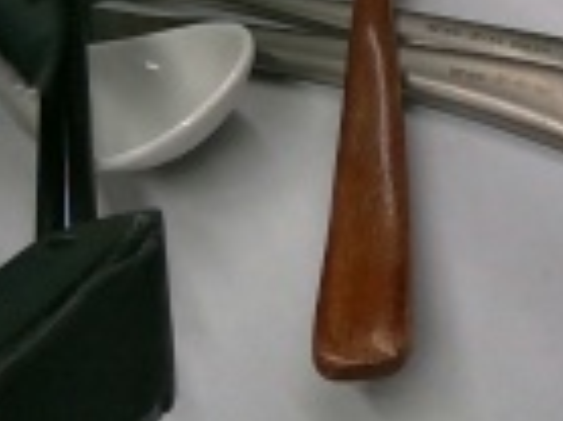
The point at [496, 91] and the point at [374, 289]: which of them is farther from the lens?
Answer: the point at [496, 91]
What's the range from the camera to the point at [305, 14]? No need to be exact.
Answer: 21 cm
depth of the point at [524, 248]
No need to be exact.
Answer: 16 cm
